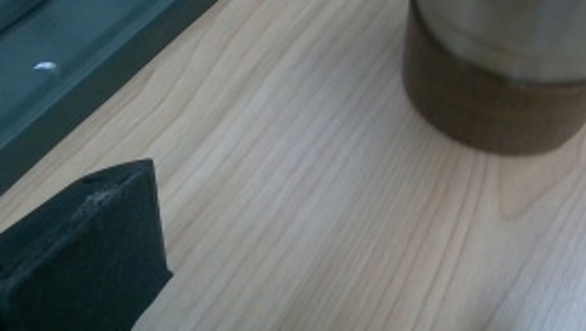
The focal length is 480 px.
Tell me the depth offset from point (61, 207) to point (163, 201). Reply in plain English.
It's 3.2 in deeper.
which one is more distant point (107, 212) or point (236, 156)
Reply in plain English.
I think point (236, 156).
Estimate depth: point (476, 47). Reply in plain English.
Around 4.6 in.
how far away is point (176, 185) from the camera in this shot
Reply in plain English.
That's 6.1 in.
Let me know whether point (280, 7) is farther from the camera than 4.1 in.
Yep
